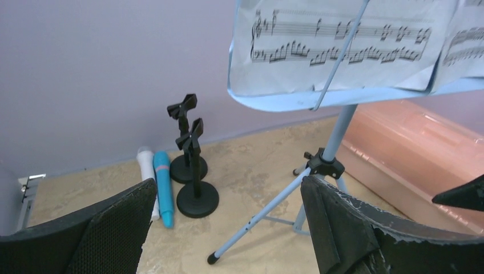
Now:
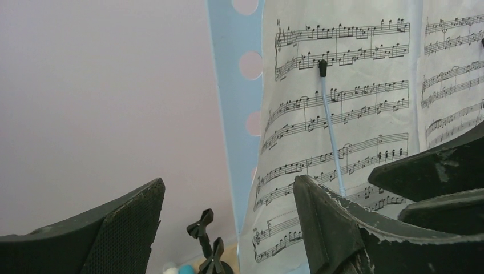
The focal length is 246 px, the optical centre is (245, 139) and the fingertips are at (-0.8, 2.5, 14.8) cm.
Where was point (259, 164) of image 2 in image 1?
out of view
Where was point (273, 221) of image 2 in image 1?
[280, 16]
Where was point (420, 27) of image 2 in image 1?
out of view
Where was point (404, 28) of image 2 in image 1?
out of view
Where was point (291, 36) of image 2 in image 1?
out of view
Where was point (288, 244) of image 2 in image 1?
[288, 58]
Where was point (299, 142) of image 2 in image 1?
out of view
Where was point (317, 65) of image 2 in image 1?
out of view
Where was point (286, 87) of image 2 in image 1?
out of view
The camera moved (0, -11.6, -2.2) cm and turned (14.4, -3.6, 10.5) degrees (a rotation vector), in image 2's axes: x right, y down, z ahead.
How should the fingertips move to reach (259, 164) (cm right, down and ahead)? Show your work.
Match in image 1: out of view, so can't triangulate
Estimated depth ~ 17.4 cm
Right of the camera = (x - centre x) * depth / focal length = (259 - 245) * 17.4 / 246 = 1.0 cm
Down from the camera = (y - centre y) * depth / focal length = (164 - 139) * 17.4 / 246 = 1.8 cm
Offset = (right, down, depth) - fingertips = (1.0, 1.8, 17.4) - (-0.8, 2.5, 14.8) = (1.8, -0.7, 2.6) cm
Between the fingers? no
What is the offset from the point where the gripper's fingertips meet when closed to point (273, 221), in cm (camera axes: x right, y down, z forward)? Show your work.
Match in image 1: (280, 16)
Lens distortion: small
Corrected for the turn = (280, 16) rotated by (-14.4, 3.6, -10.5) degrees = (276, 80)
Parallax in y = 80 - 221 = -141 px
Pixels from centre = 80 - 139 = -59 px
Depth = (focal length * move down - pixels from centre * move ahead) / parallax = (246 * (-11.6) - (-59) * (-2.2)) / (-141) = (-2853.6 - 129.8) / (-141) = -2983.4 / (-141) = 21.2 cm
Right of the camera = (x - centre x) * depth / focal length = (273 - 245) * 21.2 / 246 = 2.4 cm
Down from the camera = (y - centre y) * depth / focal length = (221 - 139) * 21.2 / 246 = 7.1 cm
Offset = (right, down, depth) - fingertips = (2.4, 7.1, 21.2) - (-0.8, 2.5, 14.8) = (3.2, 4.6, 6.4) cm
Between the fingers? no
